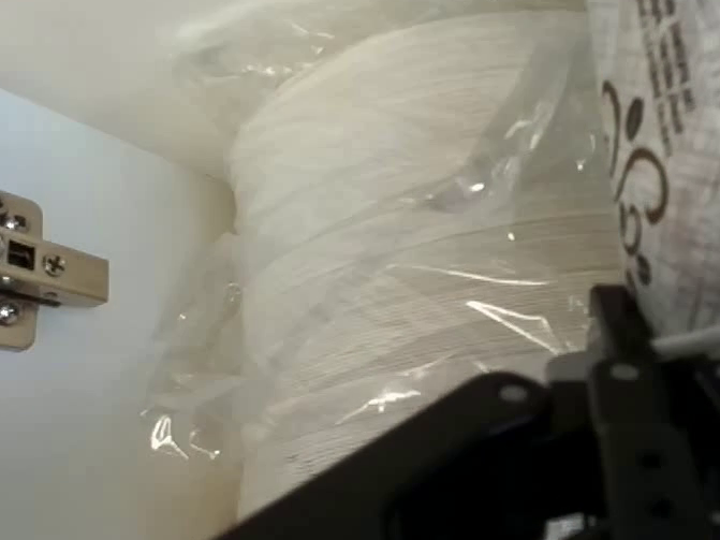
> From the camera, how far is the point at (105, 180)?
I'd say 332 mm.
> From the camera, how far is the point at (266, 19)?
I'd say 275 mm.
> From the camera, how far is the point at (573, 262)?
I'd say 221 mm.
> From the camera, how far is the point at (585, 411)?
I'd say 120 mm.
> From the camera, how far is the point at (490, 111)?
I'd say 248 mm.
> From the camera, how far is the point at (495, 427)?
I'd say 109 mm.
